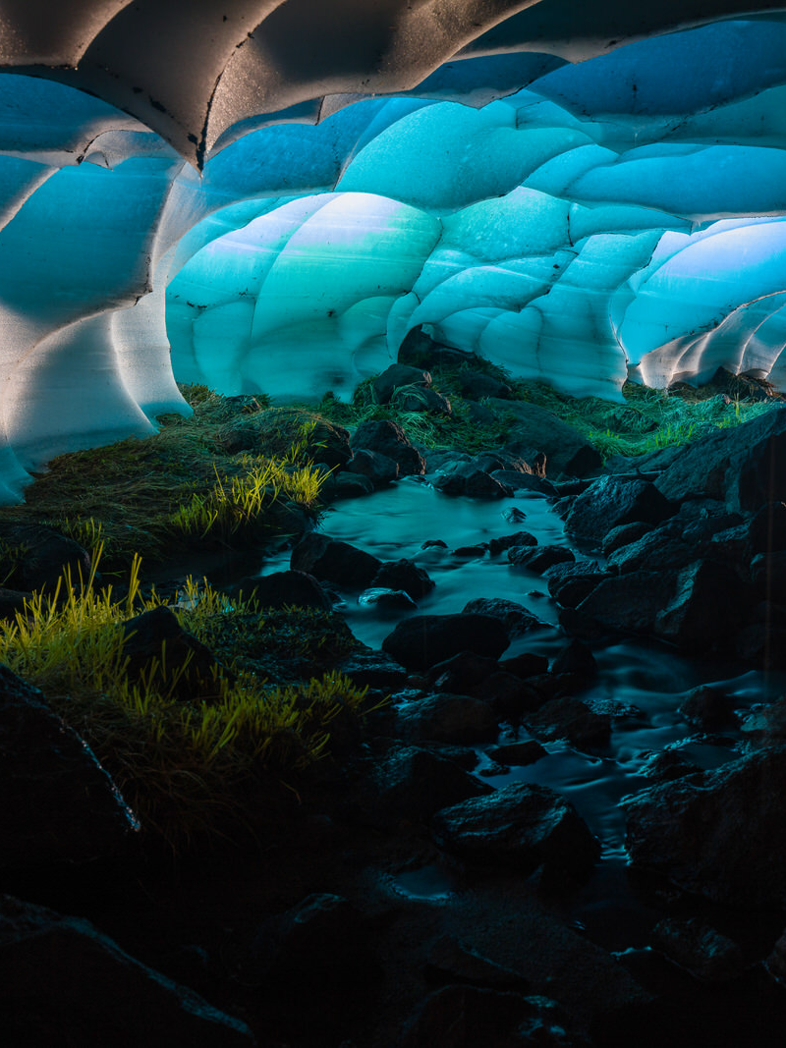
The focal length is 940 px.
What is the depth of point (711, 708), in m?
4.594
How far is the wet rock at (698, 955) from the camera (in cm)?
281.2
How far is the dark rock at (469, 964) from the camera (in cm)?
273.4
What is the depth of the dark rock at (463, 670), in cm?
484.4
